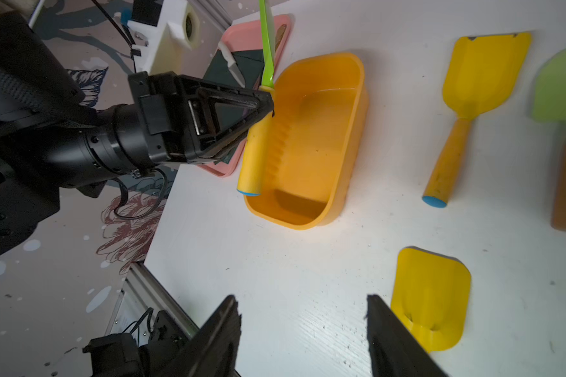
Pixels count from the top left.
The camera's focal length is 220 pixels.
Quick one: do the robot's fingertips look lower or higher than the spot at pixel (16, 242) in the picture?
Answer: lower
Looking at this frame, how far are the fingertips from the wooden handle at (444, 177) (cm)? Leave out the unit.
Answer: 22.0
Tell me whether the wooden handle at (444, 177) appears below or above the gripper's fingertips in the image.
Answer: above
